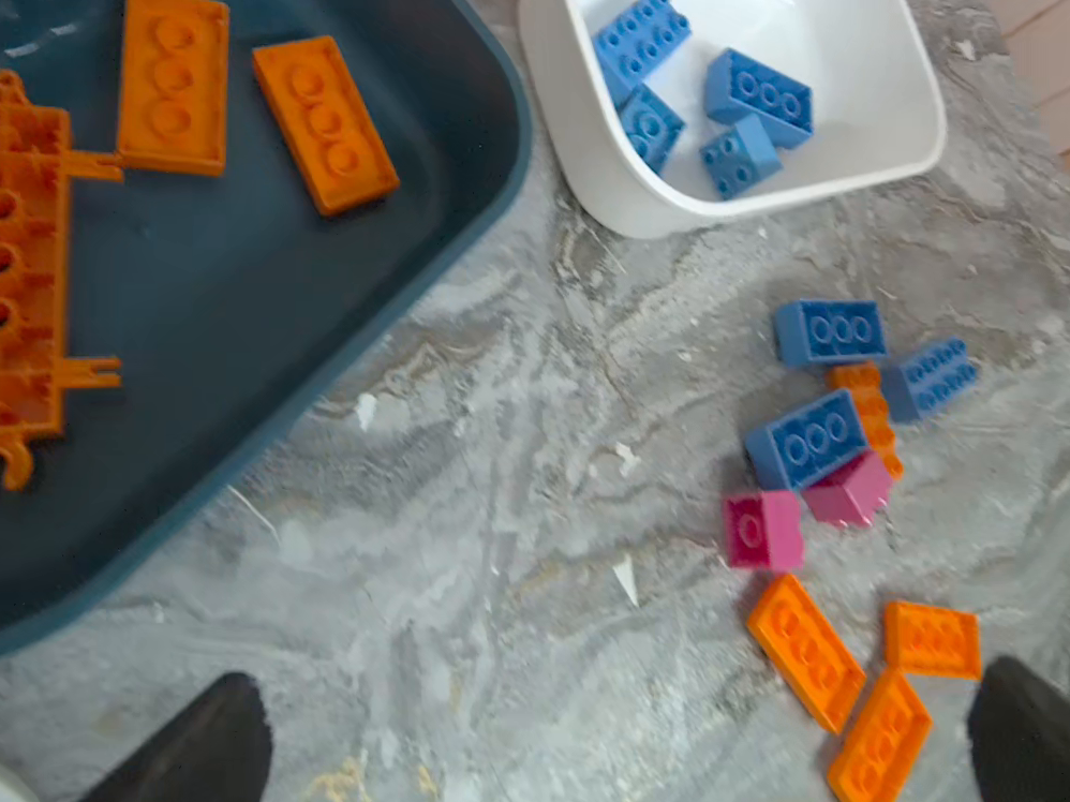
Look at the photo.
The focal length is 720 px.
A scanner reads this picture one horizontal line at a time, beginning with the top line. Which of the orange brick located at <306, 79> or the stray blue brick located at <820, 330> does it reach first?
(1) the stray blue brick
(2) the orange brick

2

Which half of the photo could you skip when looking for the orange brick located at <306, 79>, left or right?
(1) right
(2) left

1

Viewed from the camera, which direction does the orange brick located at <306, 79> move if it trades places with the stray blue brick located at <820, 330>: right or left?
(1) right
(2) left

1

